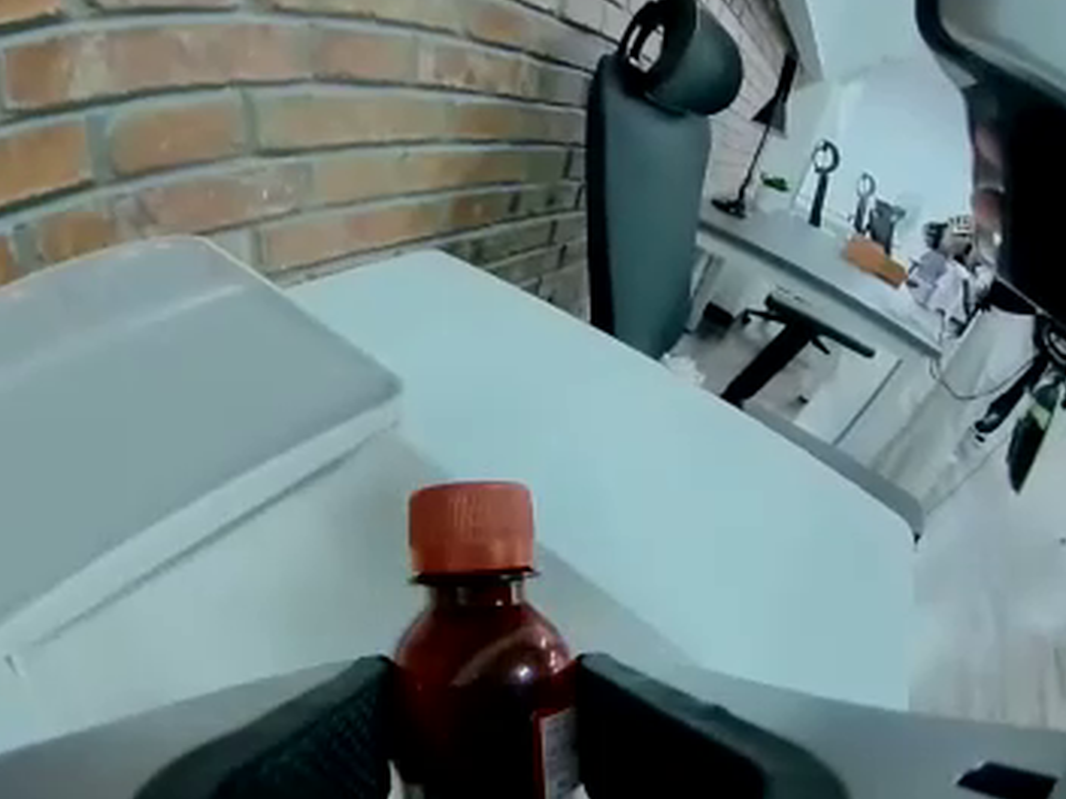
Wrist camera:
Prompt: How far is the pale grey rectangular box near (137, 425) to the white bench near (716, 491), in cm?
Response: 33.9

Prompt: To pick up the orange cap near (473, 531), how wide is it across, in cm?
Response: 2.0

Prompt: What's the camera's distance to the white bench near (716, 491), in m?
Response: 0.299

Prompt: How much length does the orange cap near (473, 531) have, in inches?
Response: 1.1

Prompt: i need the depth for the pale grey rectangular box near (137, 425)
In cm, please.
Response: 16.2

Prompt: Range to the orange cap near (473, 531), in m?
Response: 0.104

